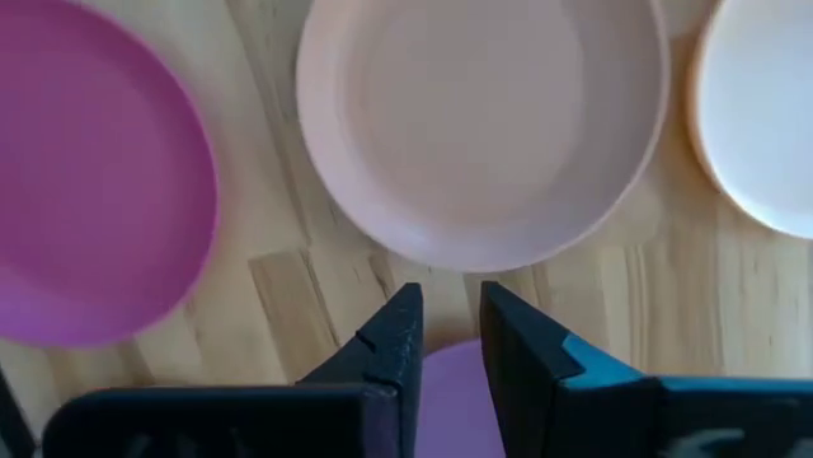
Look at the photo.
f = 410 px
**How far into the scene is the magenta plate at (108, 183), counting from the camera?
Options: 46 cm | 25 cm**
25 cm

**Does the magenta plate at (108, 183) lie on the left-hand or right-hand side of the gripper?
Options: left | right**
left

